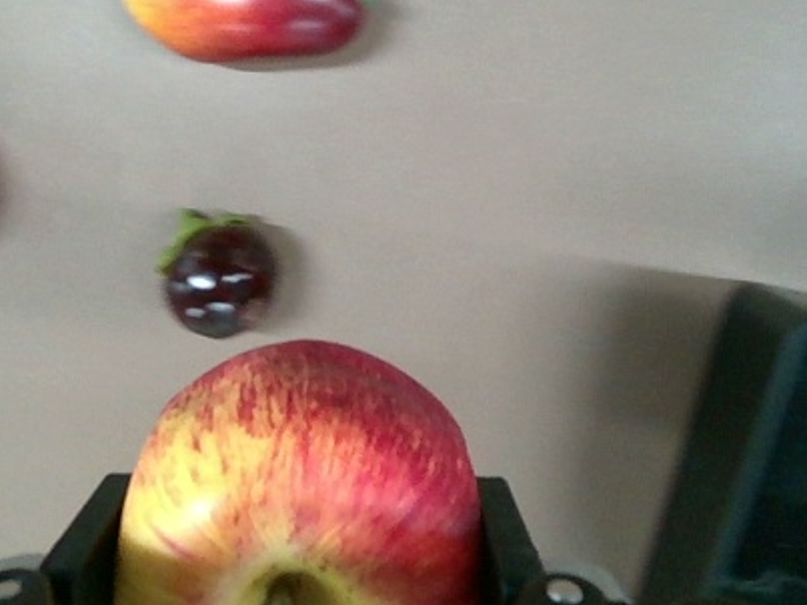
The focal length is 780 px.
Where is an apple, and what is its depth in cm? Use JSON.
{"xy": [299, 557], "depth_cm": 12.7}
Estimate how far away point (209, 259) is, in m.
0.38
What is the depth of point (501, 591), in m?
0.12
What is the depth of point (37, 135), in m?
0.44
